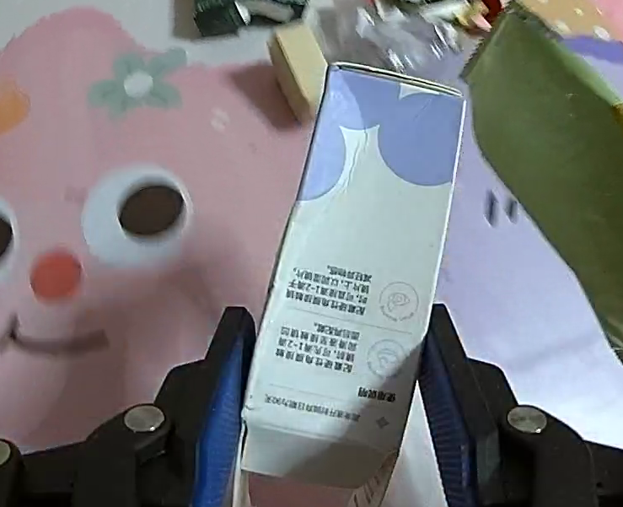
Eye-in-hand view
The z-distance from the camera to point column 330, row 55 is 363 mm.
Measured from the camera, the closer of point column 171, row 224 and point column 269, row 358 is point column 269, row 358.
The difference in camera distance, point column 320, row 8 minus point column 555, row 100, is 263 mm.
The camera is separated from point column 190, row 20 by 369 mm.
The scene depth at point column 341, row 313 is 110 mm.
